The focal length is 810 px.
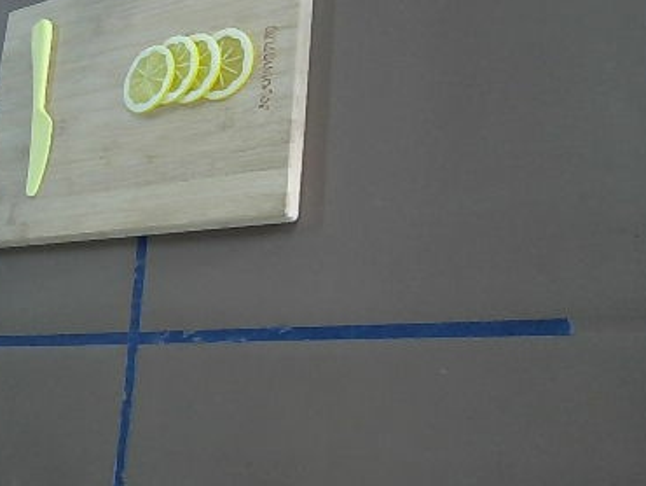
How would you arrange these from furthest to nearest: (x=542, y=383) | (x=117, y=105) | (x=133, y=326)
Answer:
(x=117, y=105)
(x=133, y=326)
(x=542, y=383)

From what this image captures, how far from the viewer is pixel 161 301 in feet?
2.030

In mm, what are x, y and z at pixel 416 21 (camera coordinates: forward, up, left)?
(586, 158, -66)

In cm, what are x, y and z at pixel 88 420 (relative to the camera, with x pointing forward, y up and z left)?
(62.0, -13.9, 18.4)

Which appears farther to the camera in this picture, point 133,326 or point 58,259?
point 58,259

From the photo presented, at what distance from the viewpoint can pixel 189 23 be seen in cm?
66.1

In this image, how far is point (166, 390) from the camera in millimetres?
595

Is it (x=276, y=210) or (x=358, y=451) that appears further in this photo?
(x=276, y=210)

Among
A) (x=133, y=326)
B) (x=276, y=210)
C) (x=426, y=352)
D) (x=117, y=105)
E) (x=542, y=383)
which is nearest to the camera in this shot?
(x=542, y=383)

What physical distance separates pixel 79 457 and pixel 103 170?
23.2 cm

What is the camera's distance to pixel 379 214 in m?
0.557

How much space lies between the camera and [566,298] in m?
0.490

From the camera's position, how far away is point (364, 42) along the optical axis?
0.601 m

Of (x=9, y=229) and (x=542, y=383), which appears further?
(x=9, y=229)

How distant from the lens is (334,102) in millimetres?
599

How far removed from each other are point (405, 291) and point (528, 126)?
130mm

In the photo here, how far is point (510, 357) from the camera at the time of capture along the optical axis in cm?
49.5

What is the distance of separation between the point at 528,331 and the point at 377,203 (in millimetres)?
133

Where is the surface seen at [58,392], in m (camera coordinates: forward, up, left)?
(0.640, -0.121, 0.215)

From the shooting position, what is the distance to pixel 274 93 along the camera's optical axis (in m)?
0.604

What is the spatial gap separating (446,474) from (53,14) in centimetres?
54.1

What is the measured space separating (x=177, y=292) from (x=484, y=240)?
237 millimetres

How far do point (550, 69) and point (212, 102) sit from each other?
0.823 ft
